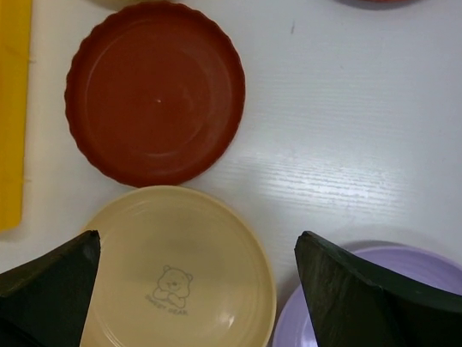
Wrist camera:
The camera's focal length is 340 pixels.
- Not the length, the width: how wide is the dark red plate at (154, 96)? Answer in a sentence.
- I'd estimate 172 mm.
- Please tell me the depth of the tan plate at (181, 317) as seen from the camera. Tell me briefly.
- Depth: 325 mm.
